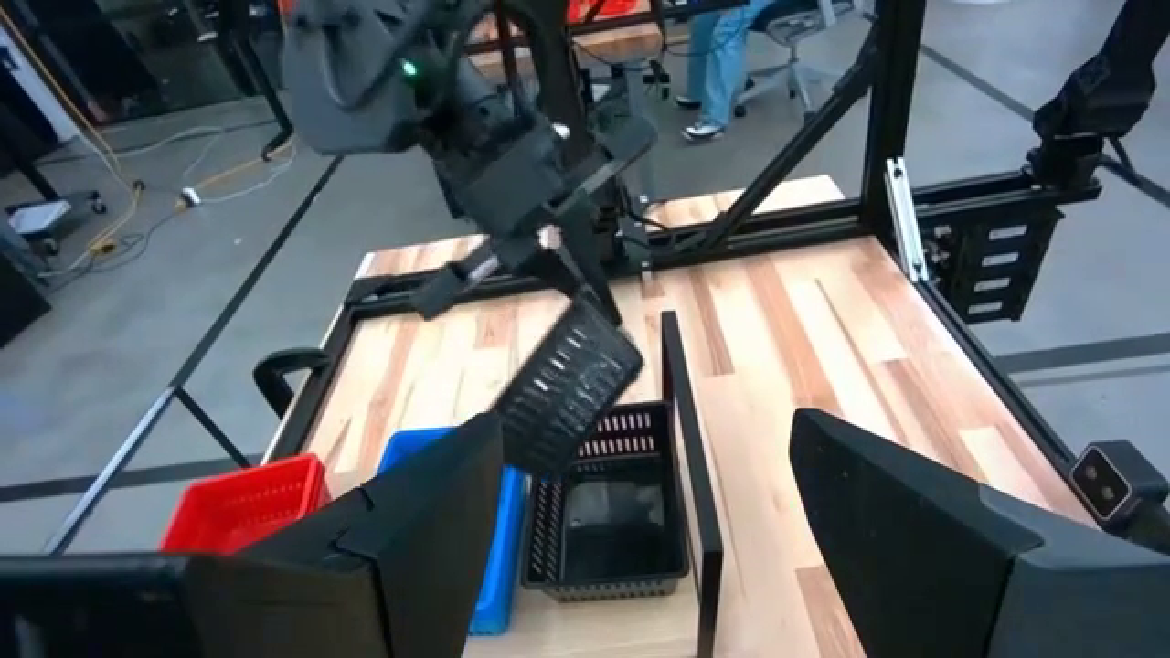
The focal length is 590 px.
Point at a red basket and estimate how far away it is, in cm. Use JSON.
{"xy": [238, 505], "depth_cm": 51.0}
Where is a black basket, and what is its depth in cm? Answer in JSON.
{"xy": [615, 556], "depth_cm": 46.4}
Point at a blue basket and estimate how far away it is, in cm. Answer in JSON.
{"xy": [498, 593], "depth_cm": 39.9}
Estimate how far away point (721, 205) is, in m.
0.899
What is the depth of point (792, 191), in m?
0.896
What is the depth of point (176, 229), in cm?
342.7
